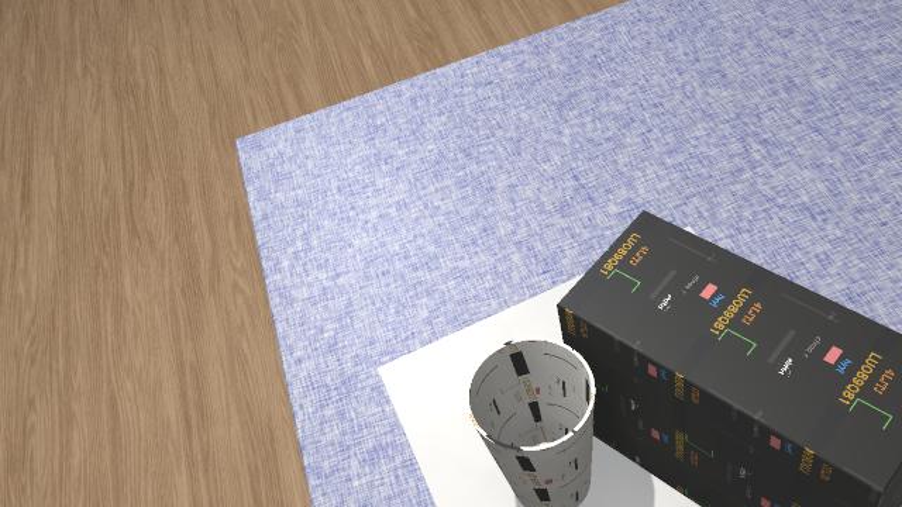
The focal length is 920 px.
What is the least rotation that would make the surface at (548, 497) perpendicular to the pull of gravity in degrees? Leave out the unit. 84
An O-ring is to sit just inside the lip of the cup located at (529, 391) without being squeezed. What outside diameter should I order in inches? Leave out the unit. 3.2
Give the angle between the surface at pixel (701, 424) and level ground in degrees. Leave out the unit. 90
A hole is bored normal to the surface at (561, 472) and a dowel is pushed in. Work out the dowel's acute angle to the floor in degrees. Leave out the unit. 6
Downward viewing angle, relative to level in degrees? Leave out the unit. 49
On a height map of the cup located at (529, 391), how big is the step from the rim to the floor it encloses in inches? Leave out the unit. 4.9
